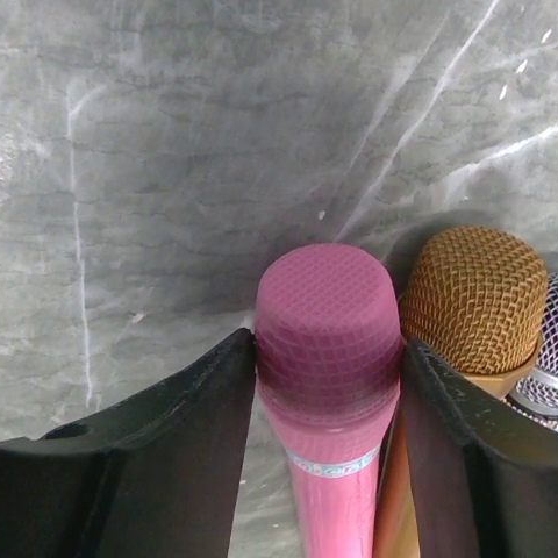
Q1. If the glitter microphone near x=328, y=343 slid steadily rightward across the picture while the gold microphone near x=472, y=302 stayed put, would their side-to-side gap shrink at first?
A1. Yes

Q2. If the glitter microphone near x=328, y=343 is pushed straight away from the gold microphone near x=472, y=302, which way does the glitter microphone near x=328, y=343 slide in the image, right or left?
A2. Left

